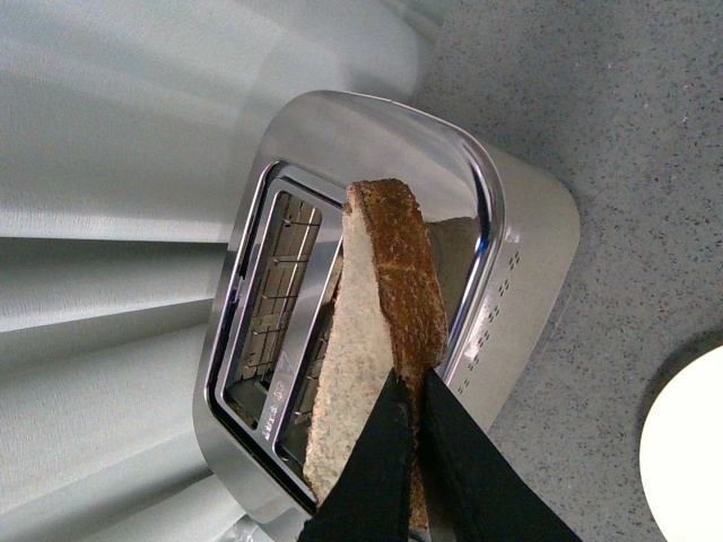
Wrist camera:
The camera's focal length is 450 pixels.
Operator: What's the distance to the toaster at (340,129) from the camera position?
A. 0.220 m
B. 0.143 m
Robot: A. 0.220 m
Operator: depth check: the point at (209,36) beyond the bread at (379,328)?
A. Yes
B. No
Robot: A. Yes
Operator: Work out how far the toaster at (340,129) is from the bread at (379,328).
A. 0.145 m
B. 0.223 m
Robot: A. 0.145 m
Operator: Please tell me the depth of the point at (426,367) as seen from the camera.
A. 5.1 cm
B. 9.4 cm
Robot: B. 9.4 cm
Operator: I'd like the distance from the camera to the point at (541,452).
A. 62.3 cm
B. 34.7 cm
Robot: B. 34.7 cm
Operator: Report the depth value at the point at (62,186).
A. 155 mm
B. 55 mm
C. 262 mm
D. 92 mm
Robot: C. 262 mm
